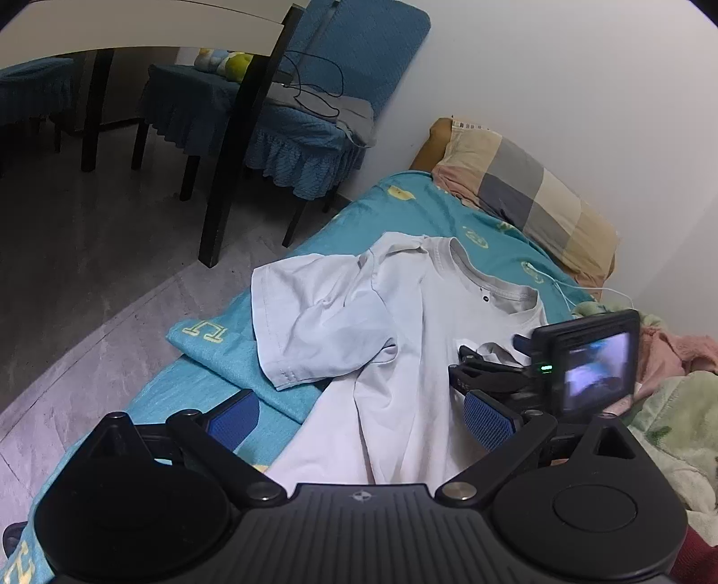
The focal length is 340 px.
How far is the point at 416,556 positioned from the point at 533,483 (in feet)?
0.105

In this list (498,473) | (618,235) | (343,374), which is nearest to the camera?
(498,473)

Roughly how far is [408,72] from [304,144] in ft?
1.852

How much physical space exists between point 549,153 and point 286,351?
1208mm

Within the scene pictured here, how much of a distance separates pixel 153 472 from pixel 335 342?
0.214 metres

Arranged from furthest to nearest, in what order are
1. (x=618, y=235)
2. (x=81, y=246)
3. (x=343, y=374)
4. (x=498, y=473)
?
(x=618, y=235) → (x=81, y=246) → (x=343, y=374) → (x=498, y=473)

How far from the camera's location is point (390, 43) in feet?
3.042

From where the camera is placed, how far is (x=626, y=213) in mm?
970

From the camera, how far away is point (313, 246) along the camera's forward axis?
45.1 cm

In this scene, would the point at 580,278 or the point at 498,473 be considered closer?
the point at 498,473

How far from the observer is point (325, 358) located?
255mm

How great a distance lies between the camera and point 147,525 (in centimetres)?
4.3

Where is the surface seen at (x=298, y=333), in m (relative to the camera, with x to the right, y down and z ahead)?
(-0.054, 0.017, 0.278)

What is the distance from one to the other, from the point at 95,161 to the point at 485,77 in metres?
1.494

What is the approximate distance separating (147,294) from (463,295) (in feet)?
2.372

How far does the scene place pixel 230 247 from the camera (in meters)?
0.959

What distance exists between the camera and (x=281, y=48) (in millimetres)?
503

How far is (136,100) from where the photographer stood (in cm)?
109.9

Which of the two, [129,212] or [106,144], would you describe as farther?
[106,144]

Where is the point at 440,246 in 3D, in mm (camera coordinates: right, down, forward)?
(121, -103, 500)

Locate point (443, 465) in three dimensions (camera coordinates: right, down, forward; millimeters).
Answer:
(61, 115, 231)

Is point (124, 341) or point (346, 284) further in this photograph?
point (124, 341)

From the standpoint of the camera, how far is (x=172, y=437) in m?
0.077
